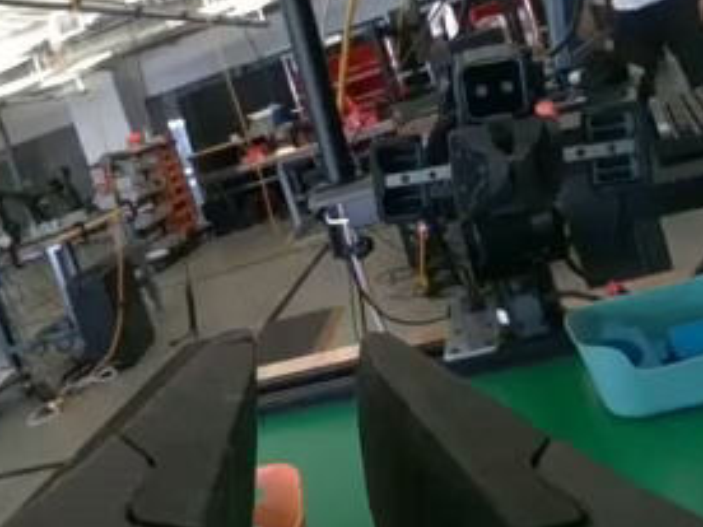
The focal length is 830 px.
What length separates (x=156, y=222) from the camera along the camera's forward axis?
5203mm

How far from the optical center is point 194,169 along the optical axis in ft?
17.034

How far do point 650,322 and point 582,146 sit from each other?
0.470 feet

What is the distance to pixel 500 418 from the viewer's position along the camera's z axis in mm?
82

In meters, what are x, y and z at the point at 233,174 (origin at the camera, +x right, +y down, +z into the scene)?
(-0.771, -0.571, 5.204)

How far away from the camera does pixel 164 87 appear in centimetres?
526.7

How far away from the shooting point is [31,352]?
4708mm

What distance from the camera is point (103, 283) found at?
4577mm

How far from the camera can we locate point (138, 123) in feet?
17.222

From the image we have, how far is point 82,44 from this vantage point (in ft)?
16.842

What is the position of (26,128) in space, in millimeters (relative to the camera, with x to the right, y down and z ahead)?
(-2177, -902, 5238)

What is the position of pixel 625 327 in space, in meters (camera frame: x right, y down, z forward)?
(0.198, 0.046, 0.647)

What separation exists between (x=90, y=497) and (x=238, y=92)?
5341mm

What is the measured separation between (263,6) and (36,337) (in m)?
2.523

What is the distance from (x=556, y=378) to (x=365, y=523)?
200 mm

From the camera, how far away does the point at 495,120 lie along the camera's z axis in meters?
0.584
